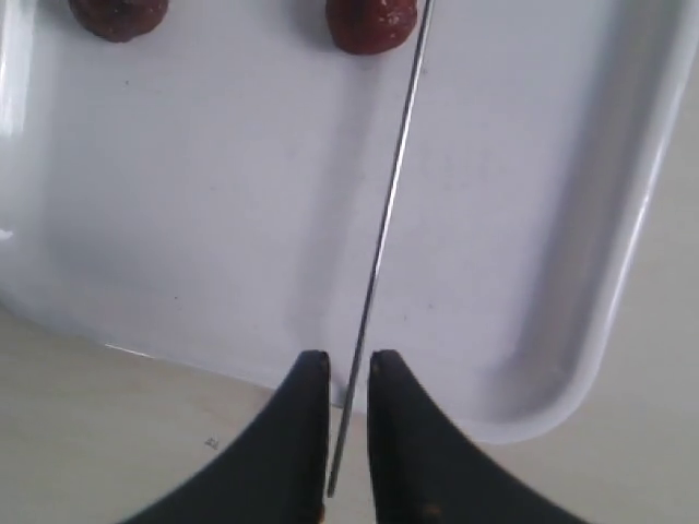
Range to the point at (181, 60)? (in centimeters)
16.5 cm.

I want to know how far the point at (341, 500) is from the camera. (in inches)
7.2 in.

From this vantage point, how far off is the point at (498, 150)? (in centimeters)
15.6 cm.

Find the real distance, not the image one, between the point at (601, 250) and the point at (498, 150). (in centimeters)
4.0 cm.

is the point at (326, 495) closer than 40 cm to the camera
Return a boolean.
True

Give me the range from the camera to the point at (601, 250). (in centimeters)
15.1 cm.

